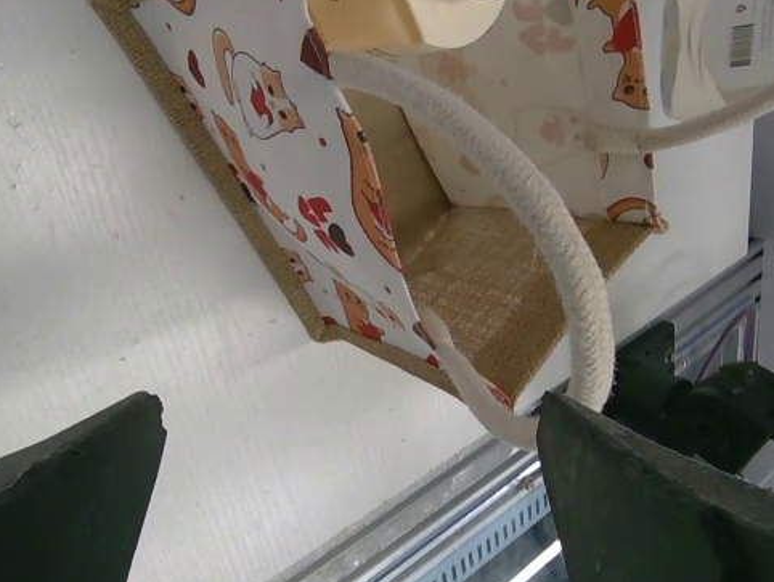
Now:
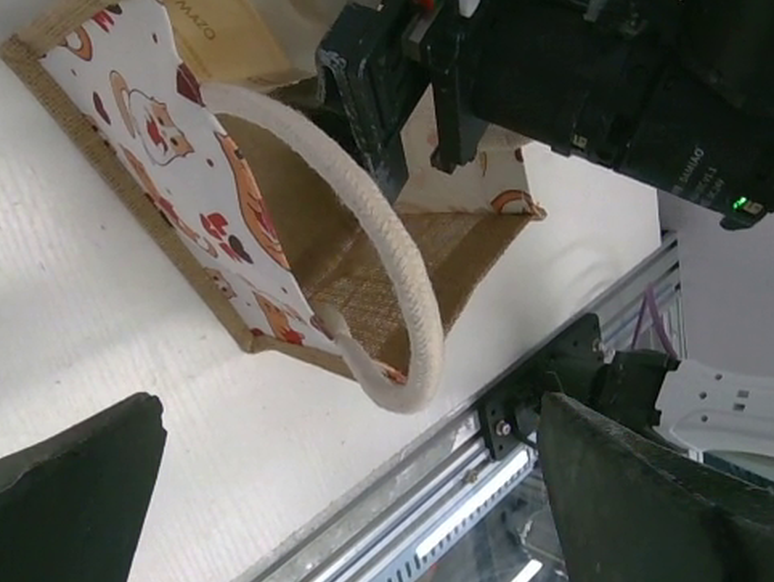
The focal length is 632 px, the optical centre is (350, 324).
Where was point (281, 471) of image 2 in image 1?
[339, 466]
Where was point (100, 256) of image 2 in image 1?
[176, 228]
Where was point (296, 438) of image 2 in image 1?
[357, 432]
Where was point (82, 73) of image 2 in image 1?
[179, 28]
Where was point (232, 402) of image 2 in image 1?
[296, 391]
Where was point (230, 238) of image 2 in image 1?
[331, 226]
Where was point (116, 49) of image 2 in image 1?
[226, 4]
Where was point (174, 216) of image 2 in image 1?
[261, 192]
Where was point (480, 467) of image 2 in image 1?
[537, 473]
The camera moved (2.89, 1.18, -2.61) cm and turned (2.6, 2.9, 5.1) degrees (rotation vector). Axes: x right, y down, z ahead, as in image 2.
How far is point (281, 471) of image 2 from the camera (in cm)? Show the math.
Same point in image 1: (339, 466)
Lens distortion: small
Without the rotation = (339, 466) rotated by (-2.6, -2.9, -5.1) degrees = (321, 499)
Disparity in x = 321 - 281 = 40 px
Pixels from centre = 321 - 350 = -29 px
Depth = (focal length × move right - pixels from centre × move ahead) / disparity = (632 × 2.89 - (-29) × (-2.61)) / 40 = (1826.48 - 75.69) / 40 = 1750.79 / 40 = 43.8 cm
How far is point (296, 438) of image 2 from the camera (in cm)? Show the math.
Same point in image 1: (357, 432)
Lens distortion: small
Without the rotation = (357, 432) rotated by (-2.6, -2.9, -5.1) degrees = (336, 462)
Disparity in x = 336 - 296 = 40 px
Pixels from centre = 336 - 350 = -14 px
Depth = (focal length × move right - pixels from centre × move ahead) / disparity = (632 × 2.89 - (-14) × (-2.61)) / 40 = (1826.48 - 36.54) / 40 = 1789.94 / 40 = 44.7 cm
